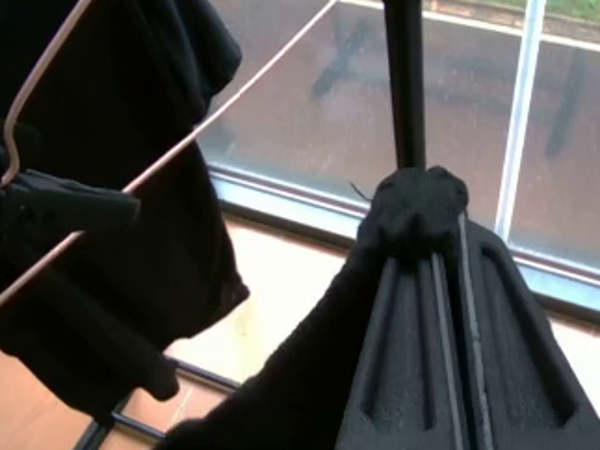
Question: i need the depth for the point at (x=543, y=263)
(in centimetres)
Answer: 131 centimetres

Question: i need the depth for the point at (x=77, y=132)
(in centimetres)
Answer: 73 centimetres

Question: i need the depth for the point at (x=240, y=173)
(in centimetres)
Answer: 167 centimetres

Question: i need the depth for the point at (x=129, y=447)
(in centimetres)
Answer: 136 centimetres

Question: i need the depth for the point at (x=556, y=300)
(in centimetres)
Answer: 124 centimetres

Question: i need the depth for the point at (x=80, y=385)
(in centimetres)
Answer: 91 centimetres

